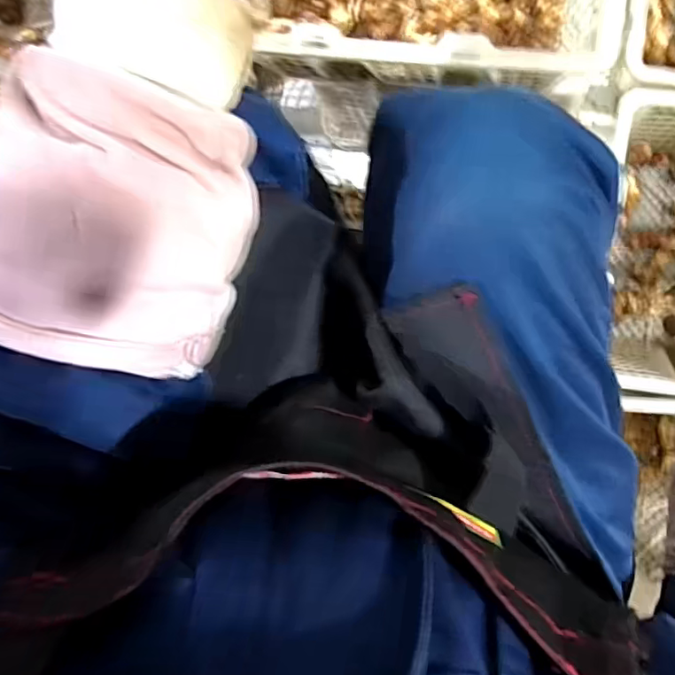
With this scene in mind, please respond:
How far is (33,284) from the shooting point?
242mm

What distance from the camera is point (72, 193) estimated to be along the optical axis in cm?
23.3

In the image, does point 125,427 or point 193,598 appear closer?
point 193,598

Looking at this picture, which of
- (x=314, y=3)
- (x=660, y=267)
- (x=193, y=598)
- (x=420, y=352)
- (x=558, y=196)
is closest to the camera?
(x=193, y=598)

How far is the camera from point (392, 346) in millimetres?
321

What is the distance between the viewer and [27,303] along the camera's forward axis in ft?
0.802

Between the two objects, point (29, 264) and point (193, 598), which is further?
point (29, 264)

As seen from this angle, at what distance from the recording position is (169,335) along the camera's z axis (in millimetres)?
272

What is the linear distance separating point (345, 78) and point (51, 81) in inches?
15.92

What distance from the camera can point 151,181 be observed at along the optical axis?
0.241 meters

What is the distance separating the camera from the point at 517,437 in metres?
0.284

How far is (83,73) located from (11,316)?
0.102 metres

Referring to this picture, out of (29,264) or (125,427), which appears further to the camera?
(125,427)

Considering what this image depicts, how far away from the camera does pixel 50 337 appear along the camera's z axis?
0.826ft

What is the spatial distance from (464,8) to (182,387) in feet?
1.443

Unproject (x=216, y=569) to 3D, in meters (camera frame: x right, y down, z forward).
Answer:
(-0.036, 0.073, 0.185)

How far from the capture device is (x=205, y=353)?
29.5 centimetres

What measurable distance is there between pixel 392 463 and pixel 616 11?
368 millimetres

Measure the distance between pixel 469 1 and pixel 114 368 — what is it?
1.522 ft

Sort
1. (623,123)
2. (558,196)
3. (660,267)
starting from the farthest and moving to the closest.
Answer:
(660,267) → (623,123) → (558,196)

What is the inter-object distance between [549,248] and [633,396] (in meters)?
0.444

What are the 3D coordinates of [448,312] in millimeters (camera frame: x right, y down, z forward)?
(64, -15, 293)

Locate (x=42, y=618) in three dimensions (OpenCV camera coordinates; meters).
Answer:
(-0.082, 0.081, 0.178)
